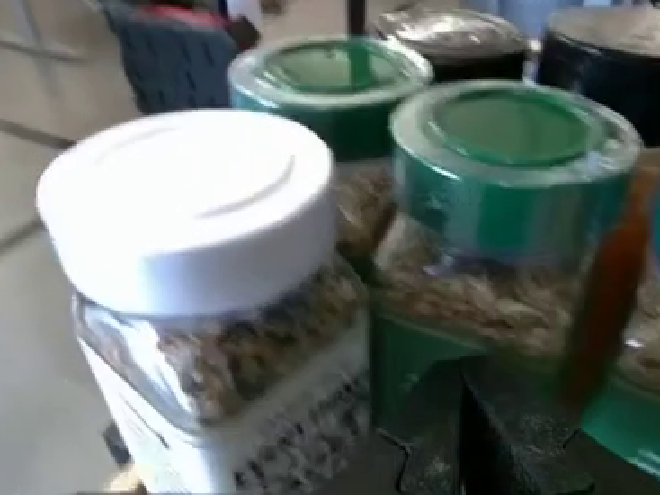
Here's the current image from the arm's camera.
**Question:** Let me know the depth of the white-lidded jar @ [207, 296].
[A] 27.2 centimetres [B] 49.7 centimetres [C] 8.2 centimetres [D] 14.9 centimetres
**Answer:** C

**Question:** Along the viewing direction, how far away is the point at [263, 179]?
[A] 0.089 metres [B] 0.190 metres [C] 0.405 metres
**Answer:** A

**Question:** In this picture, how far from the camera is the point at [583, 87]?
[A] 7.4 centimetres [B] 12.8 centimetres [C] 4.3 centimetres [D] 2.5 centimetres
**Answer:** B

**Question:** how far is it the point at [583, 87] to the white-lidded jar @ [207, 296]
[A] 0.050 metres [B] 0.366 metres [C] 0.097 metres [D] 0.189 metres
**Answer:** C

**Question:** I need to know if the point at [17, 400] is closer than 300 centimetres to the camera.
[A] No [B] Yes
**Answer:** B

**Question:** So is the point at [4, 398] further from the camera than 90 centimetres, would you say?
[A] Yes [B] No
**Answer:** A

